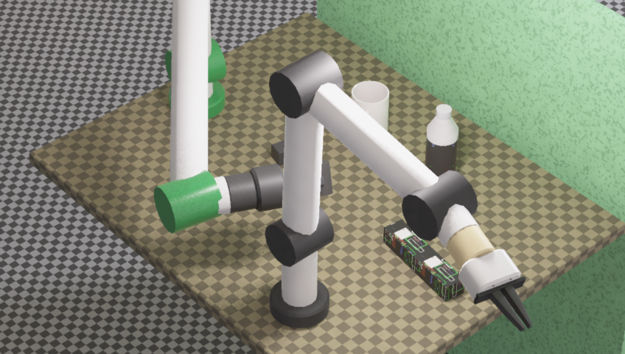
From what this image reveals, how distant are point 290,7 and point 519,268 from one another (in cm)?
211.2

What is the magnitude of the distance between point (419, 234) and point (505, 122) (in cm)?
87.0

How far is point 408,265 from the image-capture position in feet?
11.62

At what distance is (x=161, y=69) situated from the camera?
17.255 feet

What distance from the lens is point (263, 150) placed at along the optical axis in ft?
12.49

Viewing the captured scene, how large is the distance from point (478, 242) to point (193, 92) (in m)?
0.75

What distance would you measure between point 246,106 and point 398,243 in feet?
1.80

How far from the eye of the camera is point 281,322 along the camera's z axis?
3419 millimetres

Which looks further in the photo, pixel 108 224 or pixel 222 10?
pixel 222 10

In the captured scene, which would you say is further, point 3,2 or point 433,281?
point 3,2

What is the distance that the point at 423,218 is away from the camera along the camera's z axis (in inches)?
118.81

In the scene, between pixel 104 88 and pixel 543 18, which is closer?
pixel 543 18

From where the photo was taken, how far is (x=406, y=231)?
11.692 ft

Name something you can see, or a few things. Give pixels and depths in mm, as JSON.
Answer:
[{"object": "bottle", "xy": [441, 141], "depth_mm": 3659}]

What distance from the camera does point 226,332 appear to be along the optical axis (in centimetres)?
446.9

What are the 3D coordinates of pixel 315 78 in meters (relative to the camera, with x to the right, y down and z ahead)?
(0.005, -0.161, 3.068)

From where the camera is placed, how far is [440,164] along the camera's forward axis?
369.7 cm

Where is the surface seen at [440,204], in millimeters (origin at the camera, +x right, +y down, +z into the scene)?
(205, 44, 2999)
